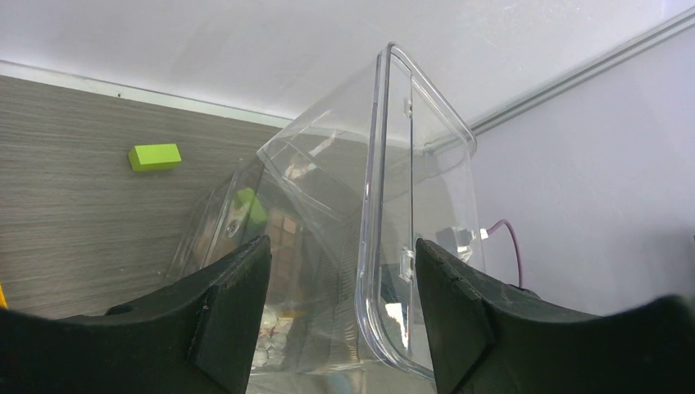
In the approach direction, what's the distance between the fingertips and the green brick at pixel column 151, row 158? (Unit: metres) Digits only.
0.22

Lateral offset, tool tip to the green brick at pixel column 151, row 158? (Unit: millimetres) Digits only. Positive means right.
-231

